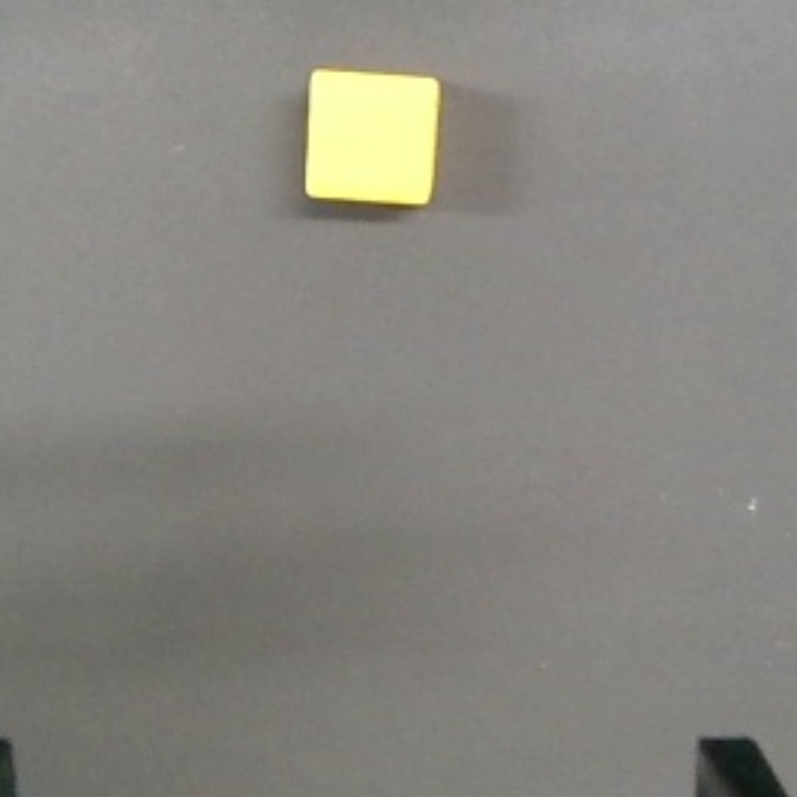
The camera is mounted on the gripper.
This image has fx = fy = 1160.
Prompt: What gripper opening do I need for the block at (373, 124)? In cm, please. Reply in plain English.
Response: Width-wise, the block at (373, 124) comes in at 5.0 cm.

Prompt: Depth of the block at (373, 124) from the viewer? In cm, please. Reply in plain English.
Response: Seen from the camera, the block at (373, 124) lies at a depth of 45.9 cm.

